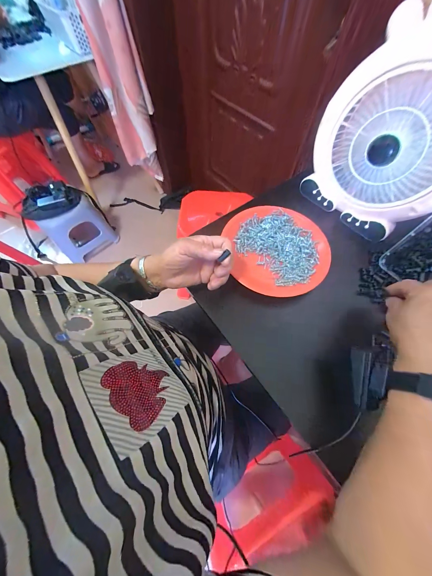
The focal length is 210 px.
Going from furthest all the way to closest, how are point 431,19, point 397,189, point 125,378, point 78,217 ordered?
point 78,217 > point 397,189 > point 431,19 > point 125,378

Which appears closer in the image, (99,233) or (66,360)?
(66,360)

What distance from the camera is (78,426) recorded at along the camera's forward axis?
149 mm

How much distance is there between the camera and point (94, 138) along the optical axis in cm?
175.7

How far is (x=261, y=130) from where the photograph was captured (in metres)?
0.876

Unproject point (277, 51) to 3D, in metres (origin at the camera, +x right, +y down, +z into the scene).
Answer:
(0.186, -0.710, 0.622)

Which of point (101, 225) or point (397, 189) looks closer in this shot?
point (397, 189)

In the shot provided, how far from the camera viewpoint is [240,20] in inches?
22.77

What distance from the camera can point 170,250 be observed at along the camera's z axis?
0.936 feet

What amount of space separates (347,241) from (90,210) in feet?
4.014

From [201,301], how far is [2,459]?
0.286 meters

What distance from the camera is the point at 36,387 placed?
5.84 inches

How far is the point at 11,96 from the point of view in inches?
34.05

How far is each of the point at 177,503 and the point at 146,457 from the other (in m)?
0.038

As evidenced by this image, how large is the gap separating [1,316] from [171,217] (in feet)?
4.555

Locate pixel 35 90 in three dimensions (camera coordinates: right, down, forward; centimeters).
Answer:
(-75.0, -82.0, 86.1)

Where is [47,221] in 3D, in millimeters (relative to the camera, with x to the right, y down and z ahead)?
(-834, -327, 1024)

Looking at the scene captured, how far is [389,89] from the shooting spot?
11.81 inches

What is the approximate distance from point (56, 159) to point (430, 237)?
2160mm

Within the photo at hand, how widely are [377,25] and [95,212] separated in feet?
4.126

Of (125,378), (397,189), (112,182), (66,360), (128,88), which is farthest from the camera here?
(112,182)

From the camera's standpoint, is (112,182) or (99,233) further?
(112,182)

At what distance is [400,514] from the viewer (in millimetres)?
182
